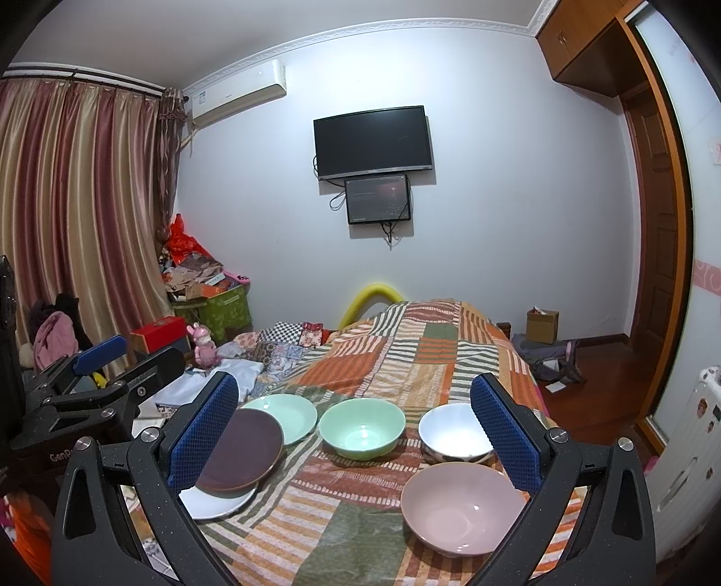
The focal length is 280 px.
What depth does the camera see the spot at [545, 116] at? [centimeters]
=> 125.1 centimeters
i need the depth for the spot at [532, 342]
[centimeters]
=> 143.3 centimeters
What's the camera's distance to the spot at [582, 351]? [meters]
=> 1.564 meters
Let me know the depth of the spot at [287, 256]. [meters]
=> 1.927 meters
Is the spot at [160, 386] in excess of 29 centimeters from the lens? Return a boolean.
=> false
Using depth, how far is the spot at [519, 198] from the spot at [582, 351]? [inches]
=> 49.7 inches
